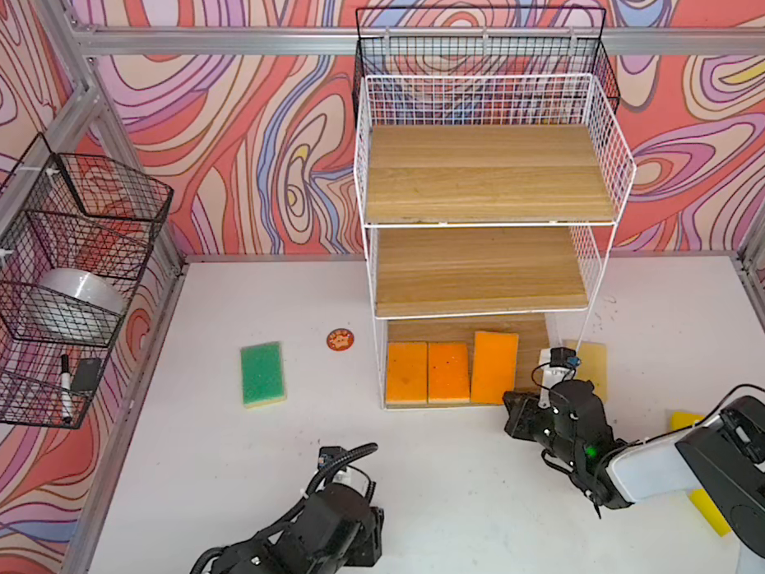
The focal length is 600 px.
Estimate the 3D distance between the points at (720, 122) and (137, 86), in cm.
99.1
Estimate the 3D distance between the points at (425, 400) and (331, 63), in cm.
56.8
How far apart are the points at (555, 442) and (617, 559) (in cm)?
20.6
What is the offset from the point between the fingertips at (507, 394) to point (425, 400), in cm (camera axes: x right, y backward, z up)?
-13.4, -1.4, -1.3
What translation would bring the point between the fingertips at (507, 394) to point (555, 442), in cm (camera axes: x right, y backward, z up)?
4.8, 14.9, -4.7
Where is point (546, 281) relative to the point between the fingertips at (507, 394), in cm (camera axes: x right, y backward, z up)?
4.1, 12.1, 17.6
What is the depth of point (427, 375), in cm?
101.4
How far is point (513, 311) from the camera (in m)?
0.83
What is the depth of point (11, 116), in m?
0.80
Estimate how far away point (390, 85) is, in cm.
100.6
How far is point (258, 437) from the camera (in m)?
0.97
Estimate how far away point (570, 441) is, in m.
0.78
